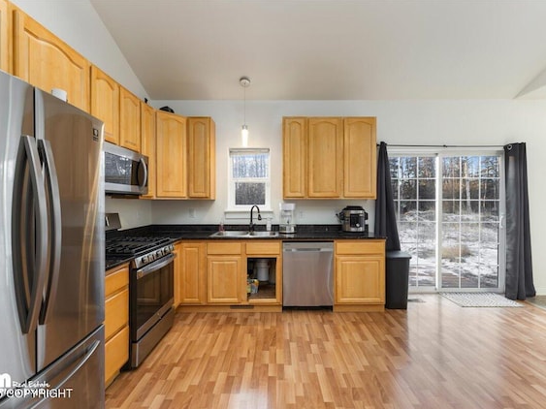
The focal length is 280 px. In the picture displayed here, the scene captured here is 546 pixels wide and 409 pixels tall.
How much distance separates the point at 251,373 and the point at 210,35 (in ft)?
10.6

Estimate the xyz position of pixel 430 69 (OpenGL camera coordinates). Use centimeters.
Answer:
(193, 166, -347)

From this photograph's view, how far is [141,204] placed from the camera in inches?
148

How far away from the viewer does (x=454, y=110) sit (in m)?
4.01

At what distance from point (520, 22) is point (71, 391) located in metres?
4.64

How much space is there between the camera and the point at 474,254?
4067 mm

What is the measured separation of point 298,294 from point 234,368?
52.0 inches

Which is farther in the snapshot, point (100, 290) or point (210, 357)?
point (210, 357)

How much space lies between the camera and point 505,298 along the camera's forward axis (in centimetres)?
379

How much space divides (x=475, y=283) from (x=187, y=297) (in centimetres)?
400

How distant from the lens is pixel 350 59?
10.9 ft

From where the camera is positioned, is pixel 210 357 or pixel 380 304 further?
pixel 380 304

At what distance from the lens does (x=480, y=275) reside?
13.3ft

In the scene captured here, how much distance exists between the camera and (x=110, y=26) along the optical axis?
294 centimetres

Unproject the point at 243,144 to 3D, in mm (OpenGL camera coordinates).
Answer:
(-317, 654, -3131)

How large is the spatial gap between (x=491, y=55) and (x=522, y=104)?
4.10 feet

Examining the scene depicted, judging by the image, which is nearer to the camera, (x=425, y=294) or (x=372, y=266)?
(x=372, y=266)

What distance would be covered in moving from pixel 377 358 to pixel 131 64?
13.3 feet

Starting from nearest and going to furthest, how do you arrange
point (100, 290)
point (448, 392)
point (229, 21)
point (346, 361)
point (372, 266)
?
point (100, 290) → point (448, 392) → point (346, 361) → point (229, 21) → point (372, 266)

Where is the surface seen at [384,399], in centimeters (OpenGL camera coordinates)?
(74, -130, -188)

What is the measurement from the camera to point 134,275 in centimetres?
224

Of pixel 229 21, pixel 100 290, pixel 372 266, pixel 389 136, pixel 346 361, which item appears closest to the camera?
pixel 100 290

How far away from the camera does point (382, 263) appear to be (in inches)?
133
